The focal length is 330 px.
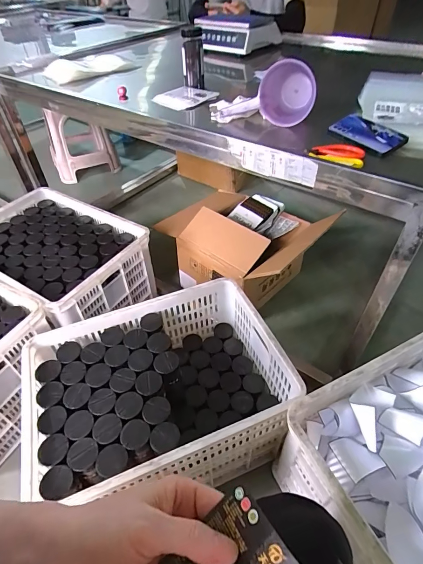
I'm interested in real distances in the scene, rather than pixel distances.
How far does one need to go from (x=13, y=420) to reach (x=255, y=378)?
2.284 feet

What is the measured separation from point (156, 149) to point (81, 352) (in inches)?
67.66

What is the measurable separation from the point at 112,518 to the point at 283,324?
1.100 meters

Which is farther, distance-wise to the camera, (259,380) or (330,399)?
(259,380)

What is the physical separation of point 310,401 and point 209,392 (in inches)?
12.44

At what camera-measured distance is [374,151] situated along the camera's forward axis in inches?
26.83

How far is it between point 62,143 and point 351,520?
2049 millimetres

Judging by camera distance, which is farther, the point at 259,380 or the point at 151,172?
the point at 151,172

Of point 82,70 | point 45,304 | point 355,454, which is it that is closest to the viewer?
point 355,454

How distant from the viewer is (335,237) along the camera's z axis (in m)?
1.600

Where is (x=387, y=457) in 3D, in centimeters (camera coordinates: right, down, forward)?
(33.9, 33.7, 63.8)

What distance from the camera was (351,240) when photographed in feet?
5.137

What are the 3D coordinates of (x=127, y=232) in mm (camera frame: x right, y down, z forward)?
(-303, -177, 1197)

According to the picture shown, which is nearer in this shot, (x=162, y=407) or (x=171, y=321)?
(x=162, y=407)

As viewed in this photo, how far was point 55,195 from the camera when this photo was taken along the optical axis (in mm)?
1322

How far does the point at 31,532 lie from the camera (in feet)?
0.814

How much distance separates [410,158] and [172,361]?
70.0cm

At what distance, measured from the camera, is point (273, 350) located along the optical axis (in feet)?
2.677

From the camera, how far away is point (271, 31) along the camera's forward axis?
3.935 ft

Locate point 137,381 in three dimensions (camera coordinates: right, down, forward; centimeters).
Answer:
(-17.7, 24.0, 79.6)

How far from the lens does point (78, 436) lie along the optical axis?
0.708 meters

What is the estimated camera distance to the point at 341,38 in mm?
1389

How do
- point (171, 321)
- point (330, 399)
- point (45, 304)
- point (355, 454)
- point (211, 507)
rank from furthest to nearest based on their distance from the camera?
point (171, 321) > point (45, 304) > point (330, 399) > point (355, 454) > point (211, 507)
